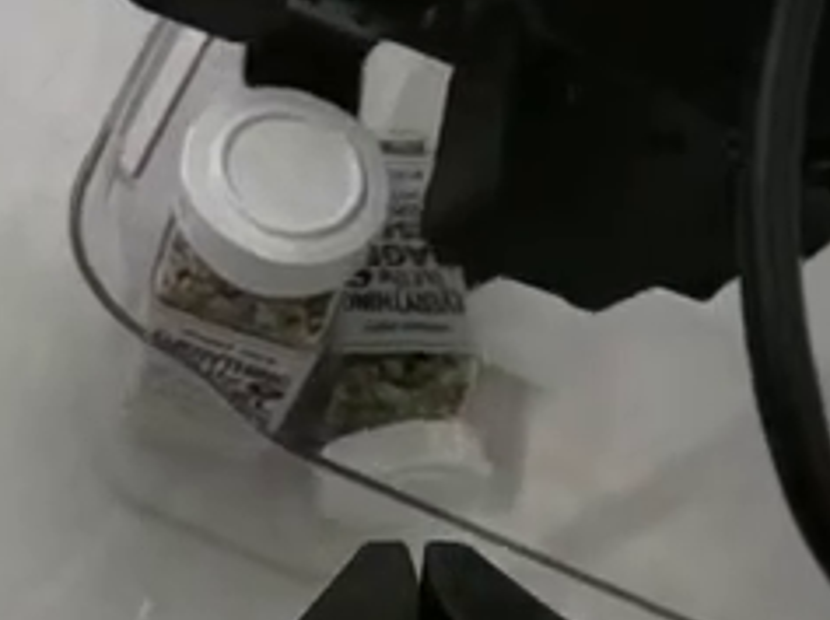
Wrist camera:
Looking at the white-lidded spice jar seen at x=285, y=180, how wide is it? 3.7 cm
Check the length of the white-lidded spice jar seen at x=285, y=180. 6.5 cm
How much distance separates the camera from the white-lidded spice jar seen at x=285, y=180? 23.4 cm
